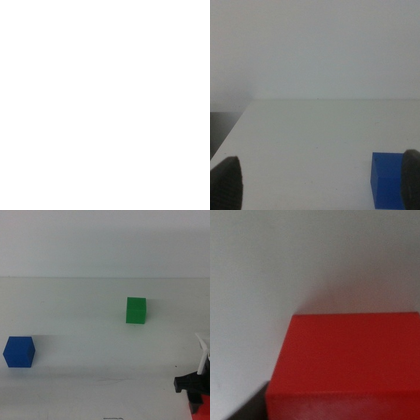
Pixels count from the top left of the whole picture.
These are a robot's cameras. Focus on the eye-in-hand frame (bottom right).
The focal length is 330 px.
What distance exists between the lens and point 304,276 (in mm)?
123

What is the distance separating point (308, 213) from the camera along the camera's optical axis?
0.112m

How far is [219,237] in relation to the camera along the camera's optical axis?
11.5cm

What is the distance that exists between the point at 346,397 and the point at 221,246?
0.068 meters

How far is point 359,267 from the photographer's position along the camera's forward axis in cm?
11.8

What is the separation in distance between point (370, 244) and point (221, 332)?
0.221 feet

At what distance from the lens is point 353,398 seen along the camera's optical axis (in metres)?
0.087

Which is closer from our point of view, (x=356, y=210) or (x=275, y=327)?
(x=356, y=210)

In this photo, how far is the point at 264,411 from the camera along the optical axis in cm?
9.2

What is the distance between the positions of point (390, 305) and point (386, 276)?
0.011 meters

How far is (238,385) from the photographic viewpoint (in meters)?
0.143

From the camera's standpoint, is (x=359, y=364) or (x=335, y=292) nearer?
(x=359, y=364)

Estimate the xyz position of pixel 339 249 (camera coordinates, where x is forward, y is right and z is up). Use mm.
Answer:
(117, 9, 23)

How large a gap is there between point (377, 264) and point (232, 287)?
5.5 cm

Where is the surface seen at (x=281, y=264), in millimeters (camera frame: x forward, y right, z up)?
(121, -12, 18)

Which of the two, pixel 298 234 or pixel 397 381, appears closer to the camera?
pixel 397 381

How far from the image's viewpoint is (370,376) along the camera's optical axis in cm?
9.2
